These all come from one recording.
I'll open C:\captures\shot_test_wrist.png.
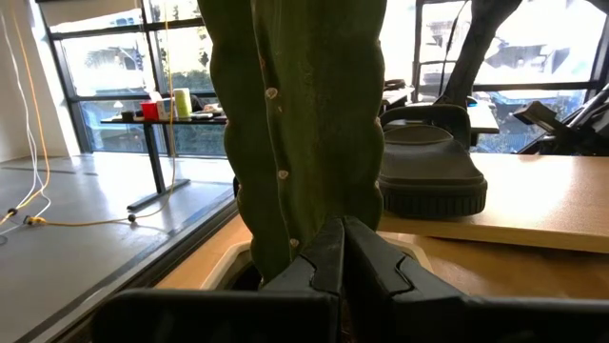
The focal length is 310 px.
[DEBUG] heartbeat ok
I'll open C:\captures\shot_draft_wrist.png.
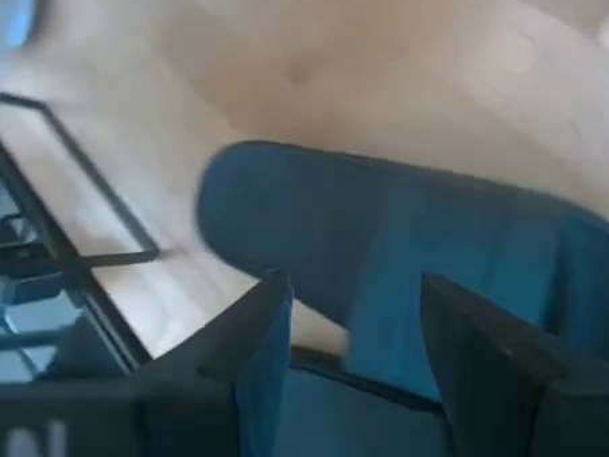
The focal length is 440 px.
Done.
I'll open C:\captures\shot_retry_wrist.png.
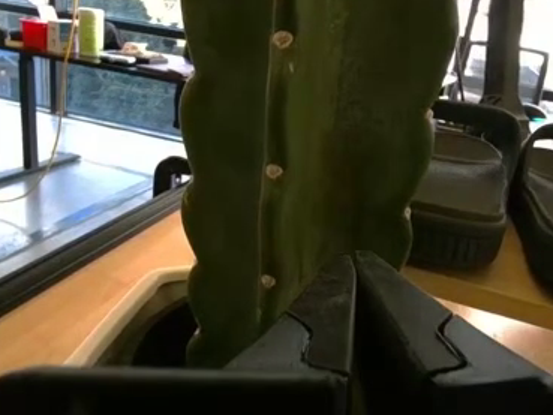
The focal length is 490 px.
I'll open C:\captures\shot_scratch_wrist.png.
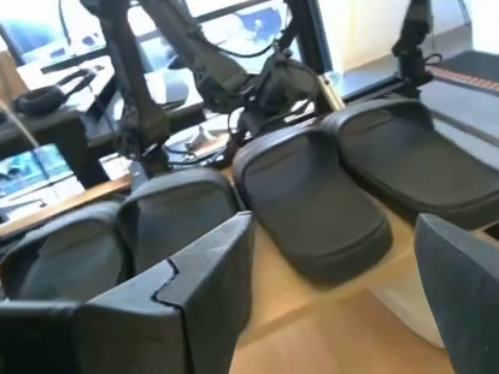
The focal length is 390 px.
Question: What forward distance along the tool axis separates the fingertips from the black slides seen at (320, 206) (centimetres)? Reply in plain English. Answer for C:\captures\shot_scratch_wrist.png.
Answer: Measured along the approach axis, the fingertips are short of the black slides seen at (320, 206) by 17.7 cm.

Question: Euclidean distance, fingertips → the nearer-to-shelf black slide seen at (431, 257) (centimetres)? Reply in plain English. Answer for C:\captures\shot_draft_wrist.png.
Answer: From the fingertips, the distance to the nearer-to-shelf black slide seen at (431, 257) comes to 8.5 cm.

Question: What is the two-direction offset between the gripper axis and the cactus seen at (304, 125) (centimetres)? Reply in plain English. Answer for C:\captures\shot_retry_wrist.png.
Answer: The lateral and vertical move bringing the gripper in line with the cactus seen at (304, 125) is 0.8 cm left and 3.2 cm up.

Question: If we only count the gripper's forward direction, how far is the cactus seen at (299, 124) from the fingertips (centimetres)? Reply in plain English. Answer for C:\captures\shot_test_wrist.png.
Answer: Along where the gripper points, the separation between its tips and the cactus seen at (299, 124) is 0.8 cm.

